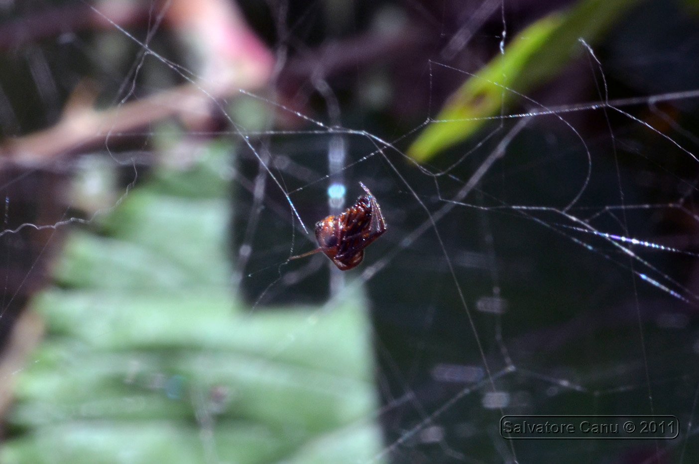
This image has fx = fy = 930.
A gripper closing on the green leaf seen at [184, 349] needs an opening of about 2.8 centimetres.
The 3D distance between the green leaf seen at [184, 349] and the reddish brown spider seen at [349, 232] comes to 2.4 centimetres.
